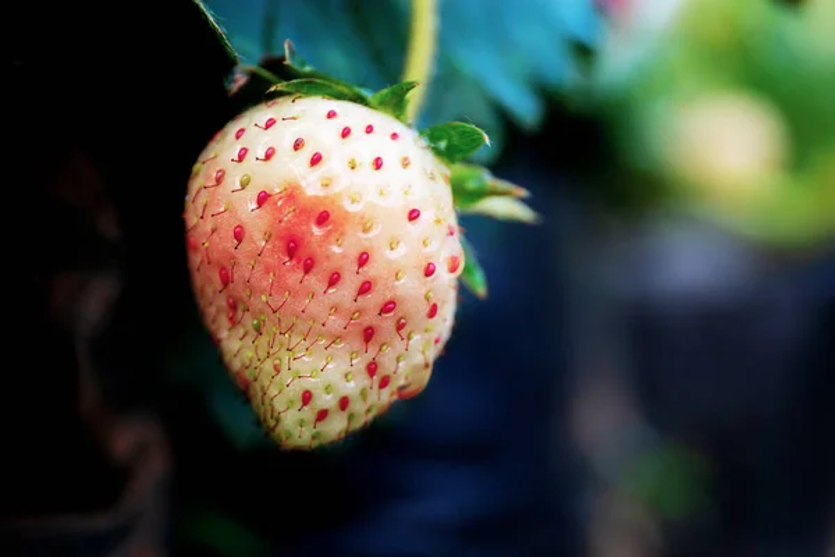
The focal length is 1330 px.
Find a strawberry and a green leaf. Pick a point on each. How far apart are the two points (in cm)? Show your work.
Strawberry: pixel (326, 256), depth ≈ 14.7 cm
Green leaf: pixel (320, 89), depth ≈ 15.4 cm
Difference in the image plane ≈ 1.9 cm
Depth difference = 15.4 − 14.7 = 0.7 cm
Straight-line distance = √(difference in the image plane² + depth difference²) = √(1.9² + 0.7²) = 2.0 cm
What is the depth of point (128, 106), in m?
0.17
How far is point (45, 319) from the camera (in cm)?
18.3
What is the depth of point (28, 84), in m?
0.17
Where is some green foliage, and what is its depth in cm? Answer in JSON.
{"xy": [454, 141], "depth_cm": 15.6}
